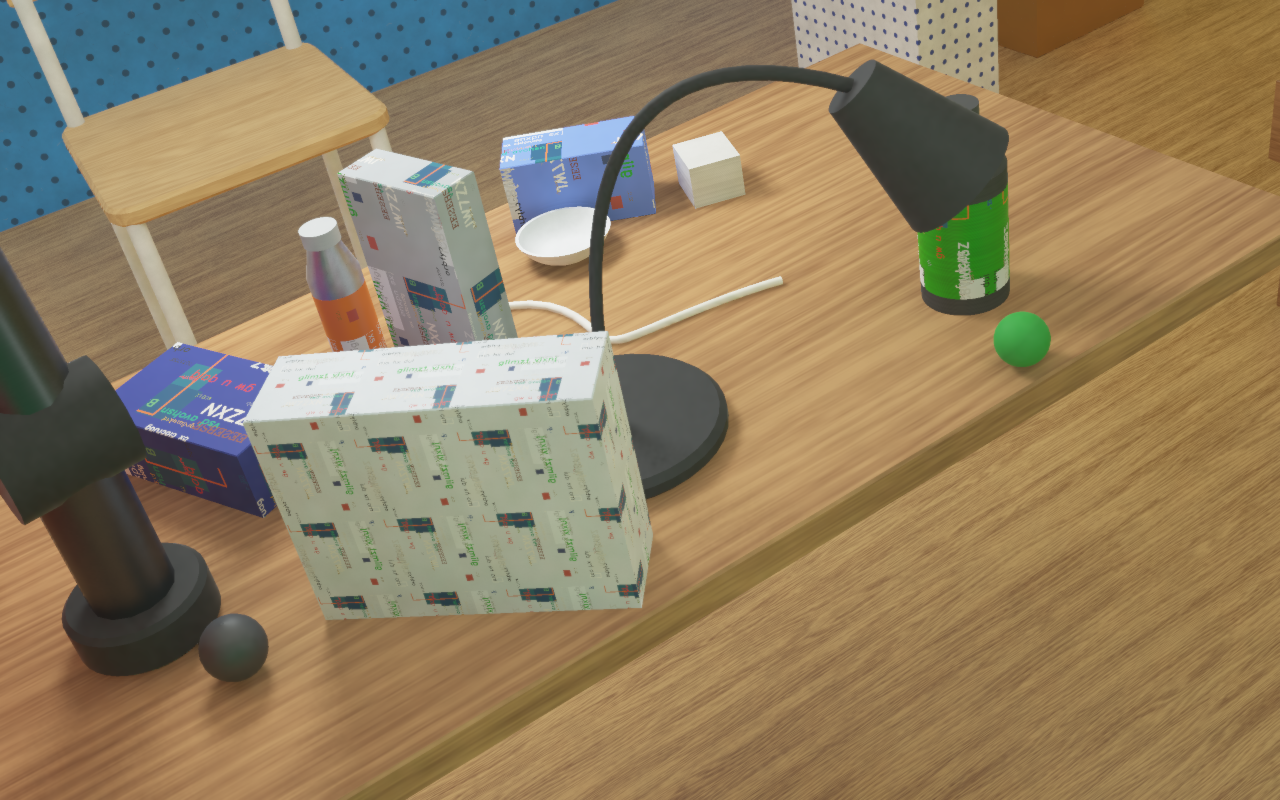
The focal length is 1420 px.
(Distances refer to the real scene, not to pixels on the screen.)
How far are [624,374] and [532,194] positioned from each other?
0.283m

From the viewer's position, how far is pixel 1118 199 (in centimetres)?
118.5

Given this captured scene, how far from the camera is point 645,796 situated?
1.612 m

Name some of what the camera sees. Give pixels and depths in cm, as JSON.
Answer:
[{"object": "ball", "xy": [1022, 339], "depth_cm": 99.9}, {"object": "box", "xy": [575, 171], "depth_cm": 127.1}]

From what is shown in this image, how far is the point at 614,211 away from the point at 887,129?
495mm

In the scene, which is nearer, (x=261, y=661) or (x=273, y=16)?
(x=261, y=661)

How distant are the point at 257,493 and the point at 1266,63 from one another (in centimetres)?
240.2

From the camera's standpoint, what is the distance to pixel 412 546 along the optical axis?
34.80 inches

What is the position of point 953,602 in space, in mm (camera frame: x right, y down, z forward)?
(391, 252, 1770)

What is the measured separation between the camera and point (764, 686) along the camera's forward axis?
67.43 inches

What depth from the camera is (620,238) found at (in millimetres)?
1274

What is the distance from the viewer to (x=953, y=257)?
1.060 meters

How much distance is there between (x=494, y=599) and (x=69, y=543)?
264mm

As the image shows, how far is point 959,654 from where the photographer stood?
1.701 m

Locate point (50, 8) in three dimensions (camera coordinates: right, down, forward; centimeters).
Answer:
(-123.5, -82.0, 297.7)

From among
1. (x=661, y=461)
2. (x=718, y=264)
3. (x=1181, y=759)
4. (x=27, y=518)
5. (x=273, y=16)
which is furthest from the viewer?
(x=273, y=16)

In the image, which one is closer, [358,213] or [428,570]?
[428,570]

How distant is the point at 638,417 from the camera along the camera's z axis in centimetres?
102.5
